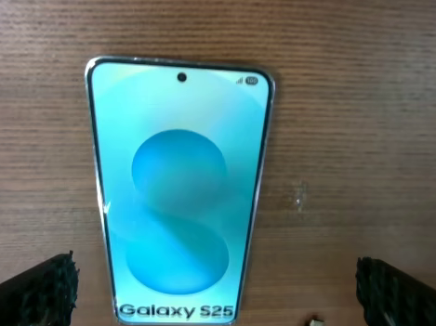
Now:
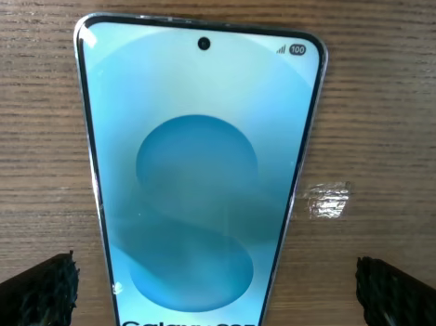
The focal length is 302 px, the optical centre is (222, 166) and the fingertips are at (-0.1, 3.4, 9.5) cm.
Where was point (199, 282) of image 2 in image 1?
[184, 269]
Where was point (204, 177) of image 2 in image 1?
[185, 179]
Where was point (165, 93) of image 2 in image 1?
[153, 114]
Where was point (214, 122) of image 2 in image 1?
[191, 134]
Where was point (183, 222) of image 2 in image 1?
[170, 217]
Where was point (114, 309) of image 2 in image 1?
[113, 295]
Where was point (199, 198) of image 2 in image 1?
[182, 197]
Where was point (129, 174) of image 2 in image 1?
[126, 177]
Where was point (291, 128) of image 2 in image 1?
[250, 140]
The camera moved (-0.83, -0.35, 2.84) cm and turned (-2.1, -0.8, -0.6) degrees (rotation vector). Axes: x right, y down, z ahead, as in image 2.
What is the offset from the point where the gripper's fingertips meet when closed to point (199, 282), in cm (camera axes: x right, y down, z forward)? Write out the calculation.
In image 1: (184, 269)
Lens distortion: small
Corrected for the turn = (184, 269) rotated by (2.1, 0.8, 0.6) degrees = (188, 256)
Disparity in y = 256 - 282 = -26 px
Pixels from centre = 256 - 166 = 90 px
Depth = (focal length * move down - pixels from centre * move ahead) / disparity = (302 * (-0.35) - 90 * 2.84) / (-26) = (-105.7 - 255.6) / (-26) = -361.3 / (-26) = 13.9 cm
Right of the camera = (x - centre x) * depth / focal length = (199 - 222) * 13.9 / 302 = -1.1 cm
Down from the camera = (y - centre y) * depth / focal length = (282 - 166) * 13.9 / 302 = 5.3 cm
From the fingertips = (right, down, depth) - fingertips = (-1.1, 5.3, 13.9) - (-0.1, 3.4, 9.5) = (-1.0, 1.9, 4.4) cm
Between the fingers? no
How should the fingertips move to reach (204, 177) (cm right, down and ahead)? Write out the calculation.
In image 1: (185, 179)
Lens distortion: small
Corrected for the turn = (185, 179) rotated by (2.1, 0.8, 0.6) degrees = (189, 168)
Disparity in x = 189 - 204 = -15 px
Pixels from centre = 189 - 222 = -33 px
Depth = (focal length * move right - pixels from centre * move ahead) / disparity = (302 * (-0.83) - (-33) * 2.84) / (-15) = (-250.66 - (-93.72)) / (-15) = -156.94 / (-15) = 10.5 cm
Right of the camera = (x - centre x) * depth / focal length = (204 - 222) * 10.5 / 302 = -0.6 cm
Down from the camera = (y - centre y) * depth / focal length = (177 - 166) * 10.5 / 302 = 0.4 cm
From the fingertips = (right, down, depth) - fingertips = (-0.6, 0.4, 10.5) - (-0.1, 3.4, 9.5) = (-0.5, -3.0, 1.0) cm
Between the fingers? no
